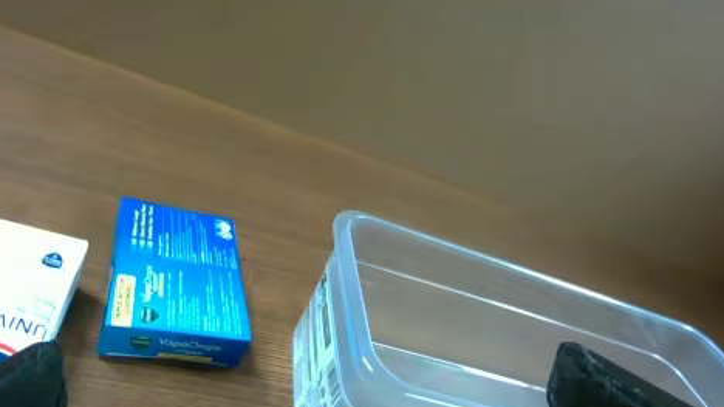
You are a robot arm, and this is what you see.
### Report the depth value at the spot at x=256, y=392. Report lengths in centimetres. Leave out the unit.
30

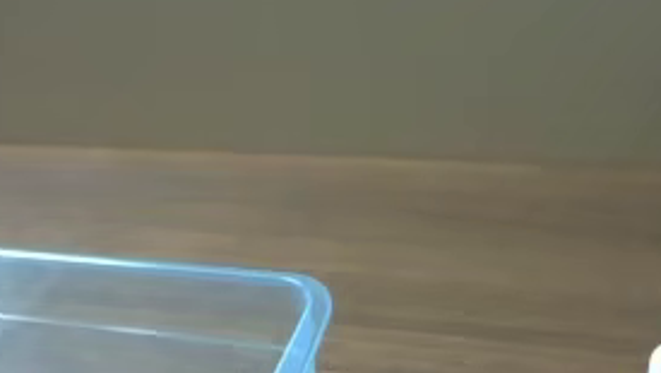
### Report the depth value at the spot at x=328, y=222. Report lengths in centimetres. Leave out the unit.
55

